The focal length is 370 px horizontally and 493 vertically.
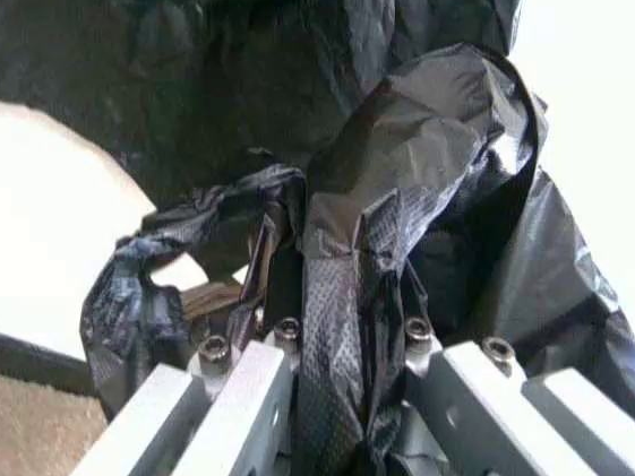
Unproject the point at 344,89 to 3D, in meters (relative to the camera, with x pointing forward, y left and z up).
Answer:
(0.330, -0.024, 0.099)

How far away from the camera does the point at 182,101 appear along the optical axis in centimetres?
31.7

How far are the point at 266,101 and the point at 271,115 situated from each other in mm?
11

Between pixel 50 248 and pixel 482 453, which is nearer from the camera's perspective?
pixel 482 453

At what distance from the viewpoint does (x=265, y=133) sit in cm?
33.6

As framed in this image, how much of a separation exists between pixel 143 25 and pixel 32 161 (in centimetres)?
15.0

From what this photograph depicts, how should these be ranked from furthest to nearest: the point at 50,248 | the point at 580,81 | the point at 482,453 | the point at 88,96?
the point at 580,81 > the point at 50,248 > the point at 88,96 > the point at 482,453

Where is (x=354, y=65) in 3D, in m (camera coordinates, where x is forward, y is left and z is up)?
(0.322, -0.032, 0.113)

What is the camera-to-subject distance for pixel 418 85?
0.131 m

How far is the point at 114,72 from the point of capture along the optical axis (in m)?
0.278

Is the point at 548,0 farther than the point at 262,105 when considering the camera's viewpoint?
Yes

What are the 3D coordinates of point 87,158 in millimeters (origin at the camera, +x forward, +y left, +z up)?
(332, 216, 56)

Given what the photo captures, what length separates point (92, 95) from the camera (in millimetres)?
281

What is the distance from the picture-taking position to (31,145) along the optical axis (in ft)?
1.005

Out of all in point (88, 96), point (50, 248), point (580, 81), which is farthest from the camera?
point (580, 81)

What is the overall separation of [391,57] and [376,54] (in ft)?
0.047

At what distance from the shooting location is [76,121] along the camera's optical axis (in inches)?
11.51

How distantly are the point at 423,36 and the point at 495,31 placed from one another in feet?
0.200

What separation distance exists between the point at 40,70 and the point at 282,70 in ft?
0.585

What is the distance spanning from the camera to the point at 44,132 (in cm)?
30.5

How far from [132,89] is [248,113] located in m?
0.097

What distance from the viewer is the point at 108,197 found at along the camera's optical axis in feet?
1.184

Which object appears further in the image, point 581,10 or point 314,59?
point 581,10
